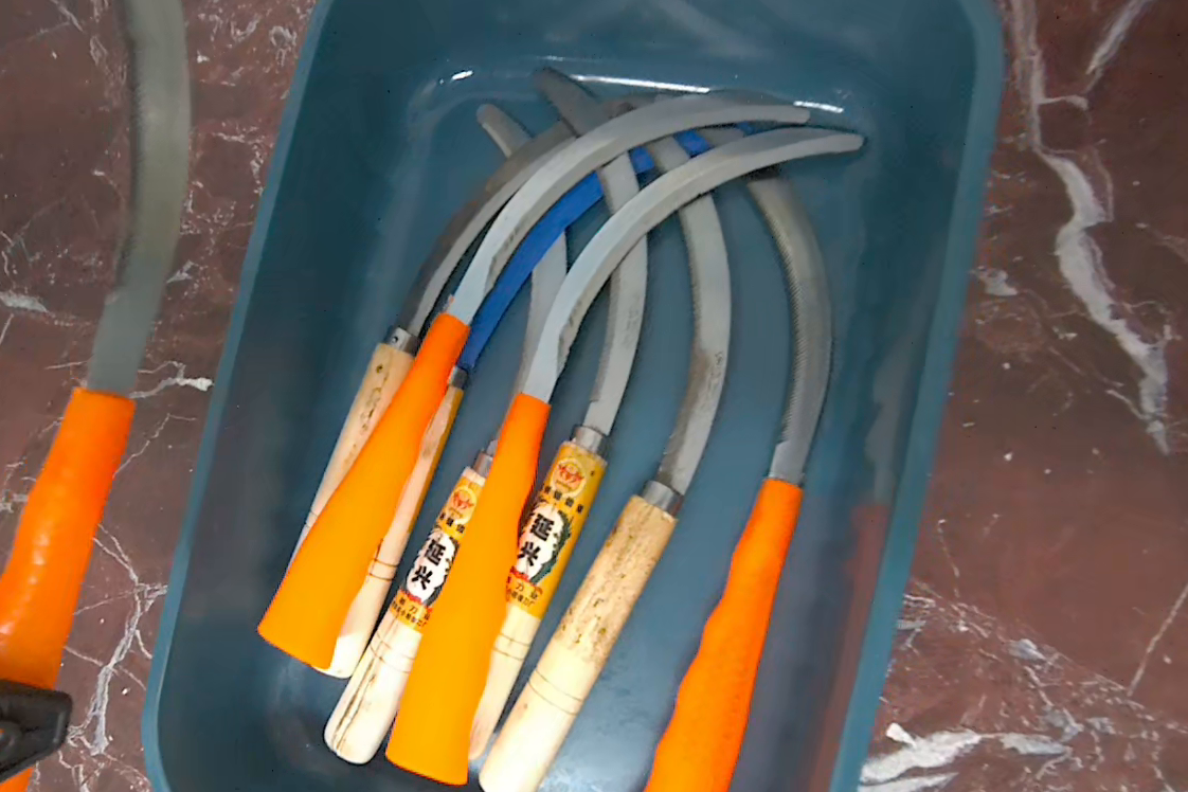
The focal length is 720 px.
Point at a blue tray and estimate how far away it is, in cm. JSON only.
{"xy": [826, 10], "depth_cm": 26.7}
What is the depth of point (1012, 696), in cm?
27.0
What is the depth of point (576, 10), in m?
0.300
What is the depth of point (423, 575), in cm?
30.3
